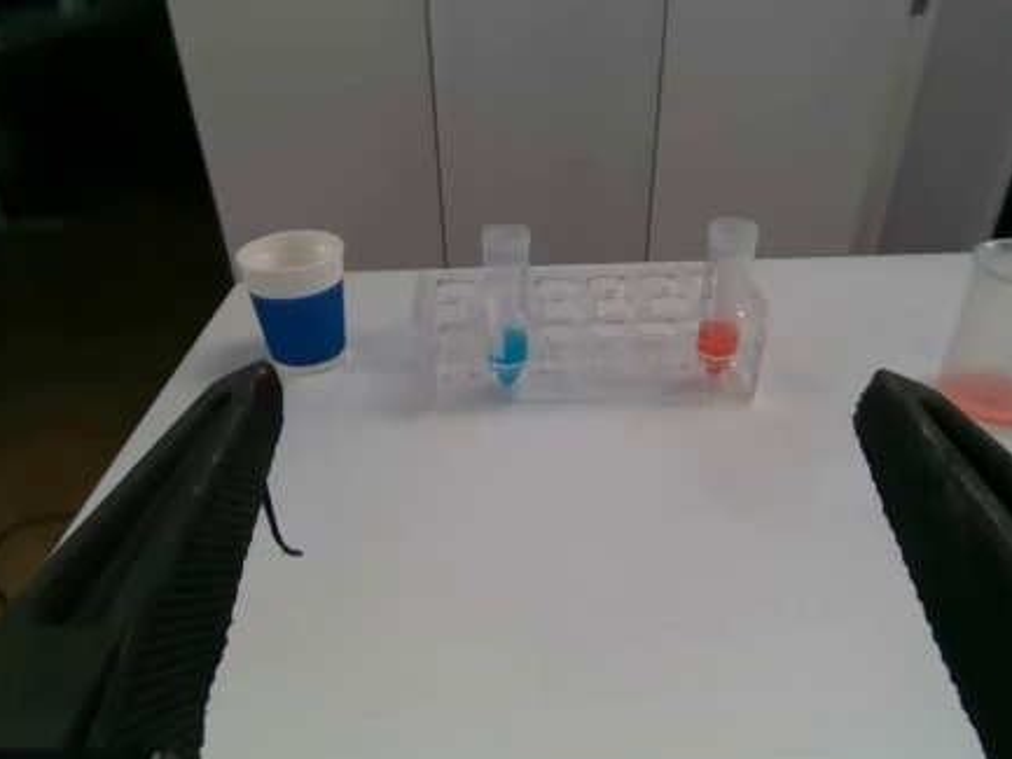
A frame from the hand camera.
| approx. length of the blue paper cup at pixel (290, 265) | 105 millimeters |
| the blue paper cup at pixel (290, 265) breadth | 63 millimeters |
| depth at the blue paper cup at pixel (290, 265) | 576 millimeters |
